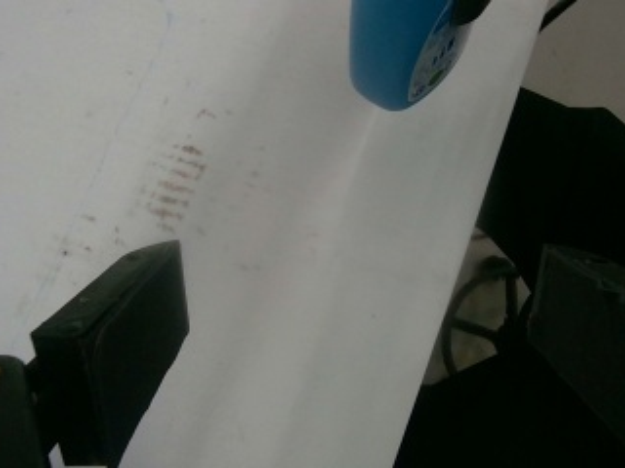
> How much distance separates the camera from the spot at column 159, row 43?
The depth is 0.356m.
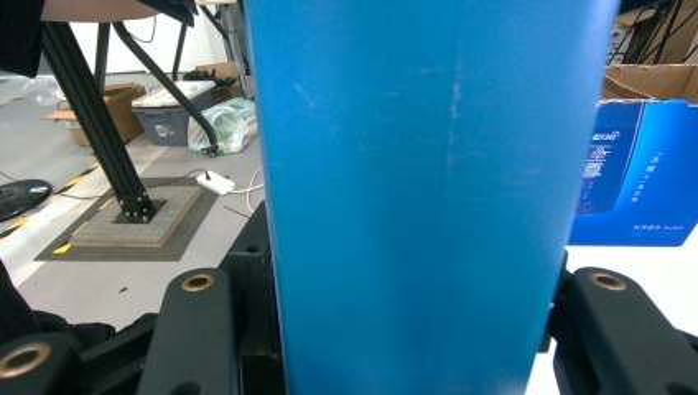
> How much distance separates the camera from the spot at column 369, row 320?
The depth is 0.064m.
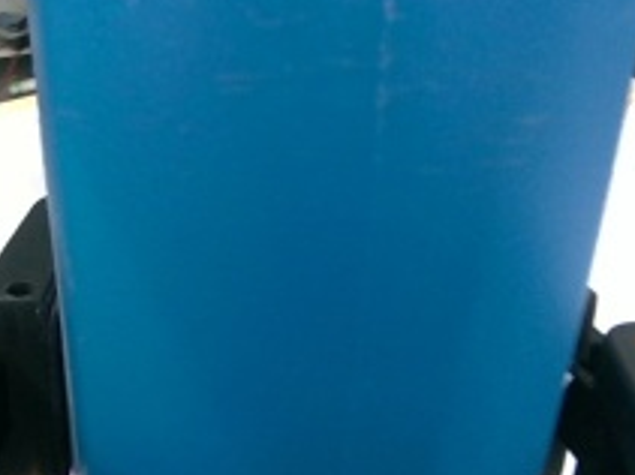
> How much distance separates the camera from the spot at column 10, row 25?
The depth is 2.106m.
